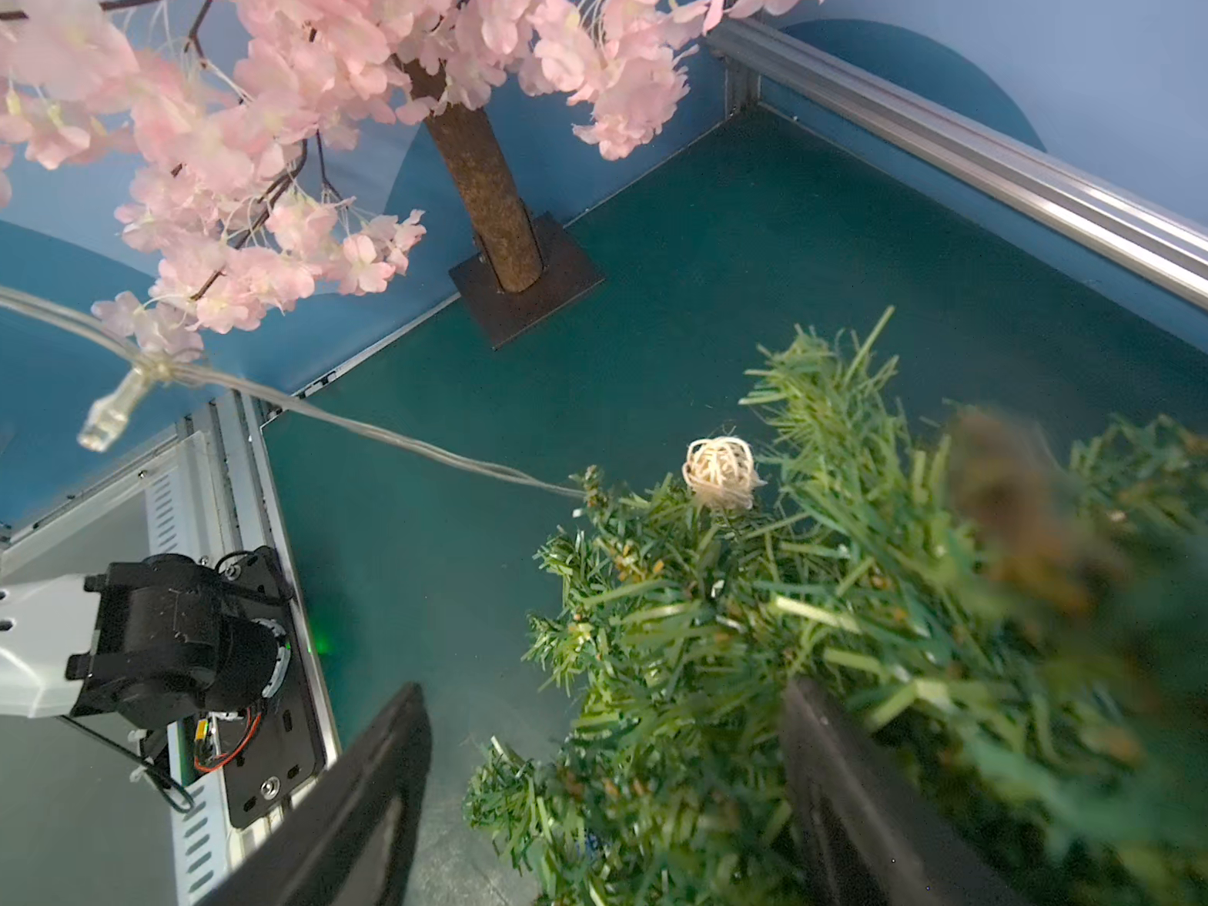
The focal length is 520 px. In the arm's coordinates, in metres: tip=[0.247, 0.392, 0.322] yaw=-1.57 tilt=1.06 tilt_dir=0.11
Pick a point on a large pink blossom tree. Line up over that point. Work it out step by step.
Large pink blossom tree: pixel (26, 68)
Going straight down, the gripper lands at: (682, 774)
Error right in the image ≈ -0.234 m
Error up in the image ≈ 0.218 m
Image right, in the arm's axes = (cos(yaw), sin(yaw)) = (cos(-1.57), sin(-1.57)) = (0.001, -1.000)
Image up, in the arm's axes = (-sin(yaw), cos(yaw)) = (1.000, 0.001)
Move = error right · image right + error up · image up = -0.234 · (0.001, -1.000) + 0.218 · (1.000, 0.001) = (0.218, 0.234) m
Goal = tip + move = (0.247, 0.392) + (0.218, 0.234) = (0.465, 0.626) m
Distance to move = √(0.218² + 0.234²) = 0.320 m
Lined up before the move (within 0.02 m)? 0.320 ≥ 0.02, so no
